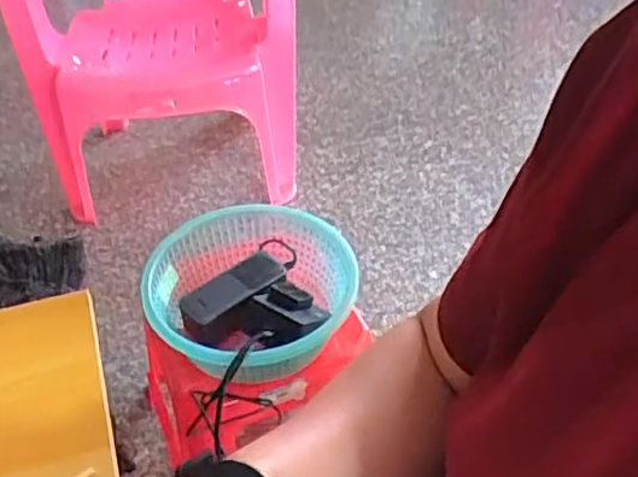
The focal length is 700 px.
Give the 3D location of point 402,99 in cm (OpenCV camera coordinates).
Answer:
(18.1, -30.8, 161.1)

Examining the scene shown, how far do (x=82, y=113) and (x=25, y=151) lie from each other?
0.39 metres

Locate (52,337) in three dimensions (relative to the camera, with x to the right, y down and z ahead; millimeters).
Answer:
(-211, 79, 534)

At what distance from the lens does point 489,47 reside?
1735 mm

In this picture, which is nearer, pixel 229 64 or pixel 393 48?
pixel 229 64

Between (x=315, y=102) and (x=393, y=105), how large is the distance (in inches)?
6.83

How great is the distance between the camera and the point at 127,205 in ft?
4.45

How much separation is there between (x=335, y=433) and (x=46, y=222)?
1095 mm

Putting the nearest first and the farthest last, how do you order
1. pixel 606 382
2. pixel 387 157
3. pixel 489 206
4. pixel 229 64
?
pixel 606 382, pixel 229 64, pixel 489 206, pixel 387 157

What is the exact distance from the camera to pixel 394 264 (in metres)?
1.24

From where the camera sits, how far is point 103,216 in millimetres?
1340

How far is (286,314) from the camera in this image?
750mm

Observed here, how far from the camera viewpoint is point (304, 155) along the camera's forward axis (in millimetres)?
1449

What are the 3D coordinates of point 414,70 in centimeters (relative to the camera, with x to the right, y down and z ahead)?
(21.5, -38.6, 167.5)

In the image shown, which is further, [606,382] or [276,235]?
[276,235]

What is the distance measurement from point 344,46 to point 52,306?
1.37 m

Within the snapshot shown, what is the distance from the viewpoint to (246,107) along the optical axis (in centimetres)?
124.1

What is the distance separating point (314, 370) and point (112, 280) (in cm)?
56.9

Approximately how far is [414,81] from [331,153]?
31.0 cm

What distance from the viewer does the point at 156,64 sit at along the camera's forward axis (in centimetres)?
118.1

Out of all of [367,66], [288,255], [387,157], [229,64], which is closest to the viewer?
[288,255]

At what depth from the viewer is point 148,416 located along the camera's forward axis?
1.01 meters

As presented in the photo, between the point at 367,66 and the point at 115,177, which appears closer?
the point at 115,177
